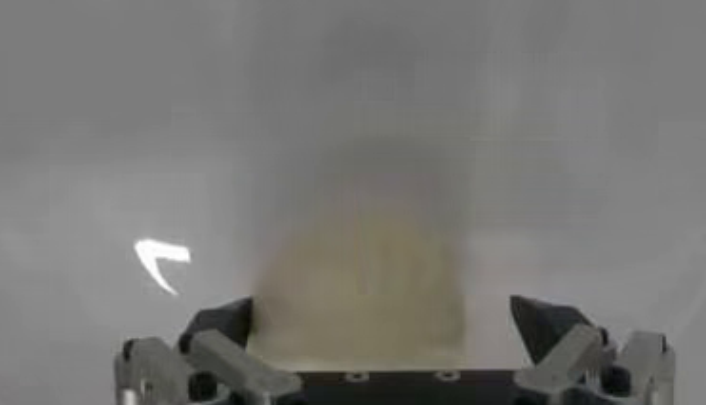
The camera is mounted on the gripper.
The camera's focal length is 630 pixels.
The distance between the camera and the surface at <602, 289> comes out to 25.0 centimeters.
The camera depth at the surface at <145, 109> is 21.6 centimeters.
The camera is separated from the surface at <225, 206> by 22.7 centimeters.
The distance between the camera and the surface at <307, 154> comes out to 22.7 centimeters.
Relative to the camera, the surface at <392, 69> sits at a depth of 22.5 centimeters.
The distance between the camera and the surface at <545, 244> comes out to 24.5 centimeters.
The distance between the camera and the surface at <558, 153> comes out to 23.9 centimeters.
